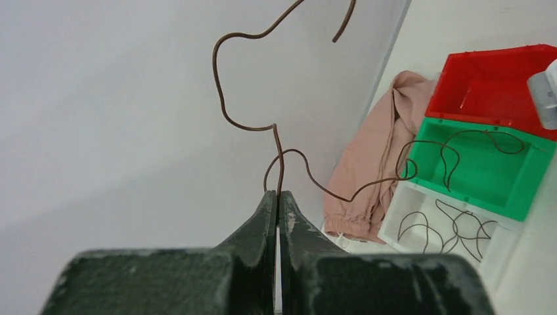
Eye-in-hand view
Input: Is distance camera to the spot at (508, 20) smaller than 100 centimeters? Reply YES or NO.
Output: YES.
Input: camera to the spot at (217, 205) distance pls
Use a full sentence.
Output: The camera is separated from the spot at (217, 205) by 66.6 centimeters.
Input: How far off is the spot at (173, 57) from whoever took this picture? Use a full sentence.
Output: From the lens, the spot at (173, 57) is about 54.8 centimeters away.
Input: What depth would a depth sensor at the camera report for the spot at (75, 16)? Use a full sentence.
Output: From the viewpoint of this photo, the spot at (75, 16) is 46.1 centimeters away.
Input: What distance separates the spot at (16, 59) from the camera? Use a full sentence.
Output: From the viewpoint of this photo, the spot at (16, 59) is 44.5 centimeters away.
